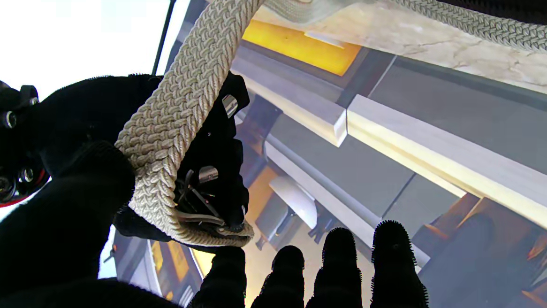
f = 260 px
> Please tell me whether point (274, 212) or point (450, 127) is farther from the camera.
Point (274, 212) sits farther back.
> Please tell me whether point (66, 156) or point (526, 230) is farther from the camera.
Point (526, 230) sits farther back.
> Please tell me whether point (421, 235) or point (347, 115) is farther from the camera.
Point (347, 115) sits farther back.
